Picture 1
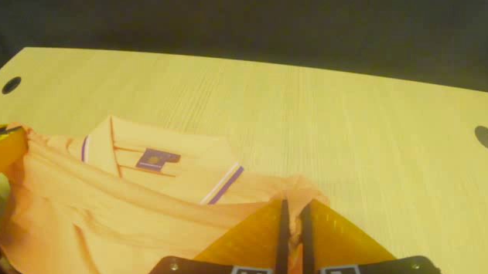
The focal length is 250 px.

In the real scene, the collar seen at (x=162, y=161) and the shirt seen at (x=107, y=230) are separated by 0.100m, point to point.
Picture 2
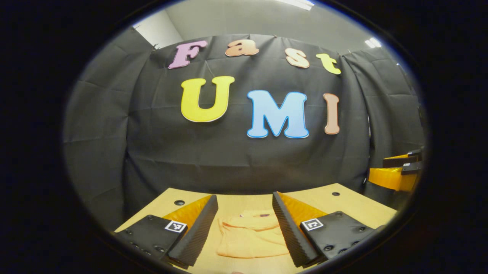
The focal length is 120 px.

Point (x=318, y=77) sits 0.625m from the camera.
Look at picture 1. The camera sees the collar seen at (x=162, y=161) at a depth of 0.240m.
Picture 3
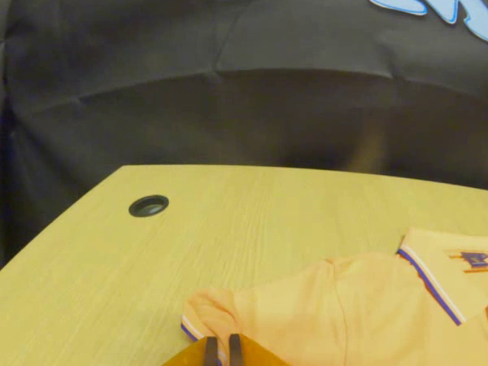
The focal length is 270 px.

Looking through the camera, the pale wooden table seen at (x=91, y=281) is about 0.202m away.
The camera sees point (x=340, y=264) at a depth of 0.207m.
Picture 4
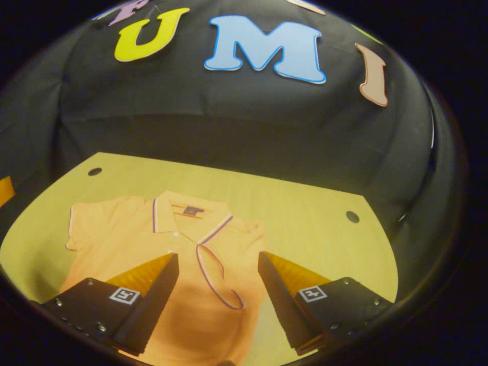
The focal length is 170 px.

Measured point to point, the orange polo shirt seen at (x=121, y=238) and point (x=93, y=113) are 0.625m apart.
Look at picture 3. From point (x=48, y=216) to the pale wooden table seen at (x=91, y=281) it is 0.628m.
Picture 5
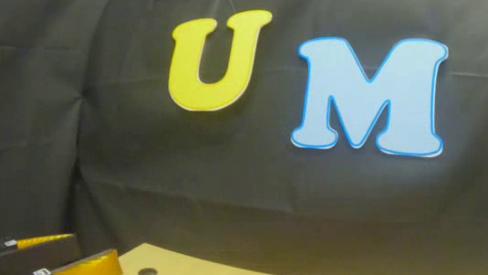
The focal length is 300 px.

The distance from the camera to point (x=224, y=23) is 0.799m.
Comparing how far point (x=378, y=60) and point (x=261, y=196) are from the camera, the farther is point (x=261, y=196).
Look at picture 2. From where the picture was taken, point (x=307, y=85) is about 0.650m away.
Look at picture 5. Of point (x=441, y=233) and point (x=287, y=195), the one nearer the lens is point (x=441, y=233).
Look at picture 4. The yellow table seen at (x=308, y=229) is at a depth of 0.350m.
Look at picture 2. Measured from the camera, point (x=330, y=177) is 0.676m away.
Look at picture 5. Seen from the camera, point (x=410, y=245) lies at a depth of 0.529m.
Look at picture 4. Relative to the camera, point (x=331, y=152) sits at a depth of 0.468m.
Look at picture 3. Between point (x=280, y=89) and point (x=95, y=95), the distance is 0.387m.
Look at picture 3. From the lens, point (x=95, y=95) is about 0.475m away.
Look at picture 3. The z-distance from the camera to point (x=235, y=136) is 0.465m.
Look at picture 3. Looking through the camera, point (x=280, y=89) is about 0.409m away.
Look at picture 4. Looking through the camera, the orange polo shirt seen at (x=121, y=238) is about 0.224m away.
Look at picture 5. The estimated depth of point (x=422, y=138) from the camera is 0.534m.
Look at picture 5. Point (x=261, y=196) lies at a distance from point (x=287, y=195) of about 0.069m.
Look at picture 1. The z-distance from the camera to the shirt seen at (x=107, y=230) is 0.188m.
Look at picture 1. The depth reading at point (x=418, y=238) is 0.174m.
